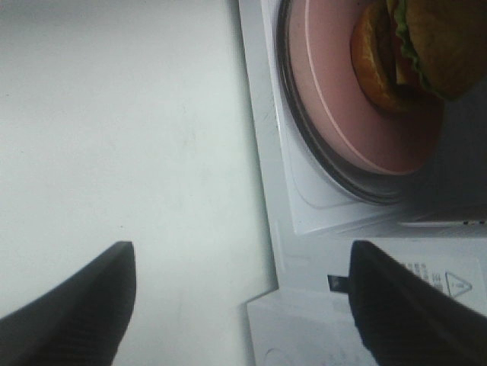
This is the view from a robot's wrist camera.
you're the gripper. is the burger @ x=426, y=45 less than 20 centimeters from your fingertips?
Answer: no
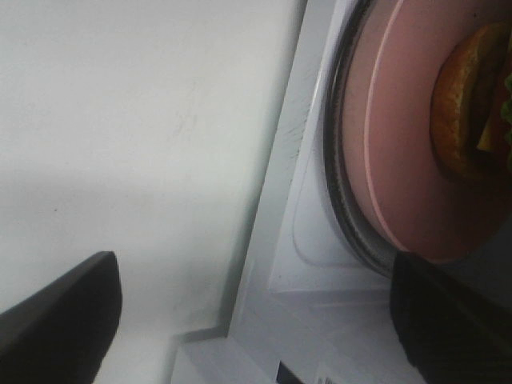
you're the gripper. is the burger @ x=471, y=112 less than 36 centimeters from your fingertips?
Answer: yes
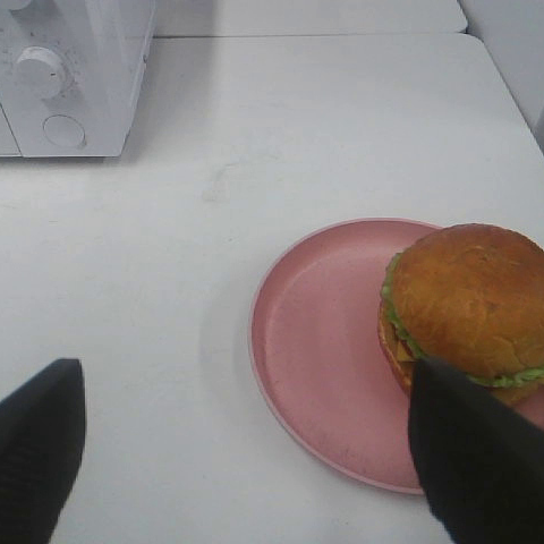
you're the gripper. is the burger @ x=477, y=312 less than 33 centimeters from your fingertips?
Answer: yes
